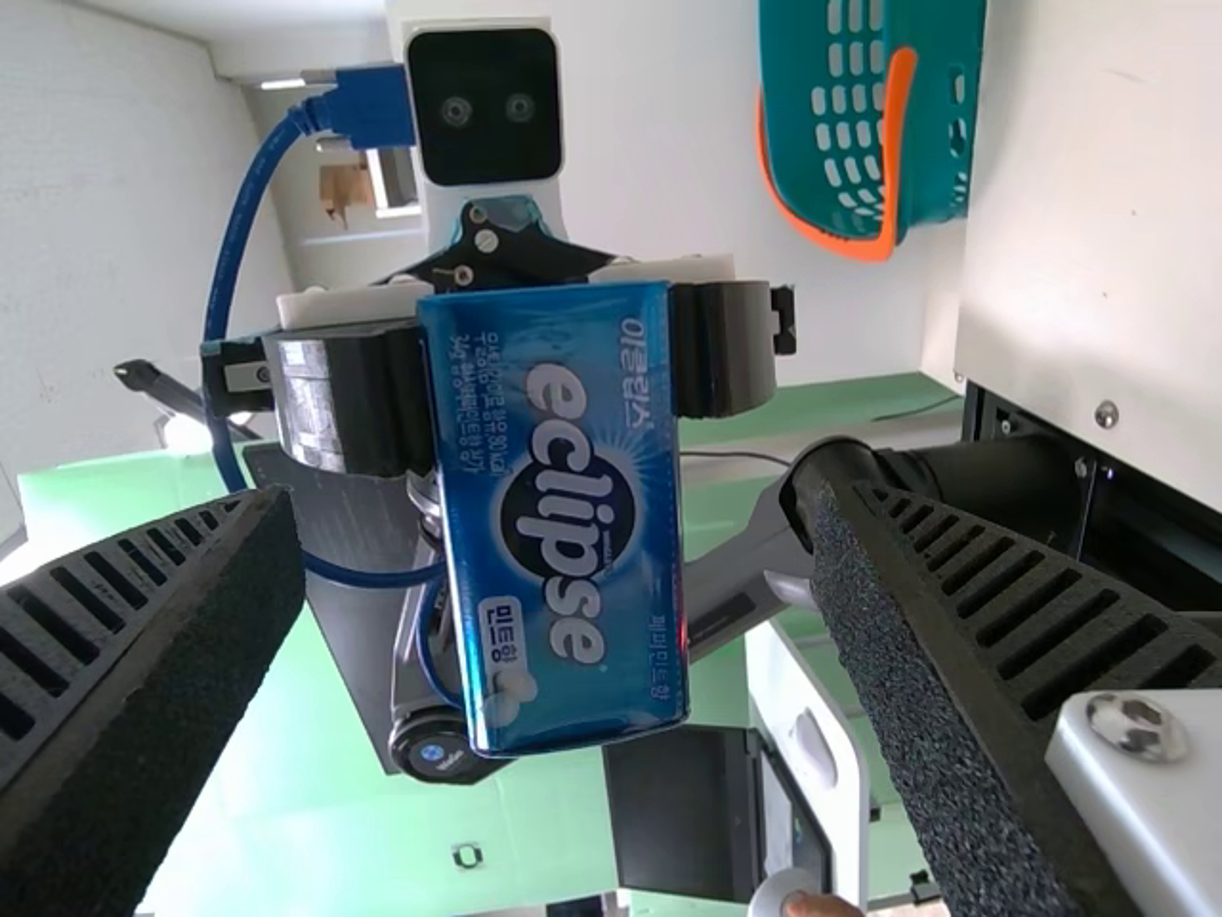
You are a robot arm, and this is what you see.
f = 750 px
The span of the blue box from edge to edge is four centimetres.
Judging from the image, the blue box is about eight centimetres long.
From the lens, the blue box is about twelve centimetres away.
